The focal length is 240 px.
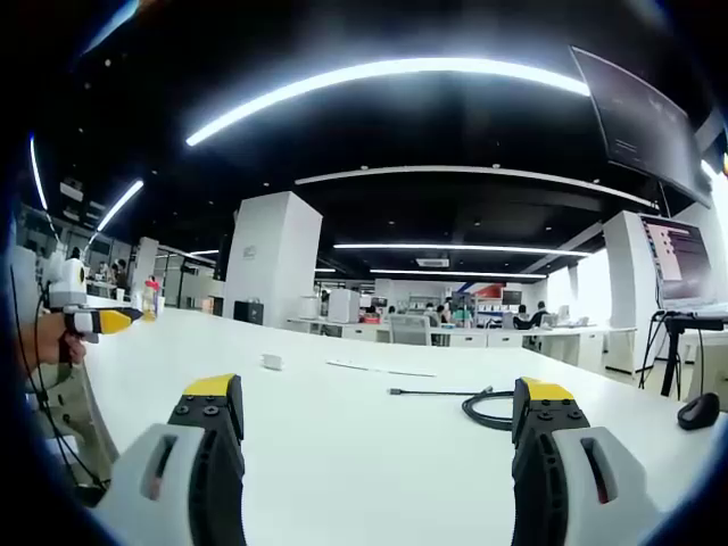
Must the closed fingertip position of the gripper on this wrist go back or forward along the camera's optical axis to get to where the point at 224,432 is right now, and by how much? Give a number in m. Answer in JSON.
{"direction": "back", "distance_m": 0.071}

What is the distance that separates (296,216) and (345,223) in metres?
1.333

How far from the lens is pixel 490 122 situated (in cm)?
195.3

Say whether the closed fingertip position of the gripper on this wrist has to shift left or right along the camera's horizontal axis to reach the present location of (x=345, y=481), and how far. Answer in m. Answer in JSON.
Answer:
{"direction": "left", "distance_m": 0.039}

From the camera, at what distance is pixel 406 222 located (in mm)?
4419

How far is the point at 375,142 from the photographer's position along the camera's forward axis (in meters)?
2.524

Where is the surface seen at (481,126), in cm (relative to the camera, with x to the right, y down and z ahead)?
(112.4, -162.3, 204.6)

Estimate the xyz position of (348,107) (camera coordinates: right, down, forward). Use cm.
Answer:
(-29.5, -173.7, 200.3)

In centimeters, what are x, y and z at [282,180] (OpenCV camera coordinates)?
(-142.2, -145.4, 320.3)

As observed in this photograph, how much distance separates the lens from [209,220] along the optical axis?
4.131 meters

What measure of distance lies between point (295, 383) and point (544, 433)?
17.73 inches

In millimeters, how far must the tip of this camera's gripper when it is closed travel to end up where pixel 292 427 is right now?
205

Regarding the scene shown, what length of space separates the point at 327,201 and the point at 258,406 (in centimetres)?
394.5

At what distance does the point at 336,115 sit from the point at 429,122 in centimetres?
99.3

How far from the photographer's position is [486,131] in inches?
82.30

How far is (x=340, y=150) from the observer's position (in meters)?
2.662

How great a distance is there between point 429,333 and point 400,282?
11.227 feet

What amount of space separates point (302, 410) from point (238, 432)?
0.874 feet

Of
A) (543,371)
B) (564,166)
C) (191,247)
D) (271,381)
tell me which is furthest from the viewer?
(191,247)

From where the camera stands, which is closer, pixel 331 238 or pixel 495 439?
pixel 495 439

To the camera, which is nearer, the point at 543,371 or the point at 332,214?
the point at 543,371

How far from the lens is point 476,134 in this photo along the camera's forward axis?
2179 mm

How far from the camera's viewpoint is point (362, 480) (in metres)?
0.152

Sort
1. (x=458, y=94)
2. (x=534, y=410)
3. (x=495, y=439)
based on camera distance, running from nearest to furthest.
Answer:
(x=534, y=410) < (x=495, y=439) < (x=458, y=94)

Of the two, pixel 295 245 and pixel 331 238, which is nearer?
pixel 295 245

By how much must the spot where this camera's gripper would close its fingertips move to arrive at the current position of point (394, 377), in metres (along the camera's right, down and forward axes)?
(0.029, 0.183, 0.411)

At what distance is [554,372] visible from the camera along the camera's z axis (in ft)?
1.605
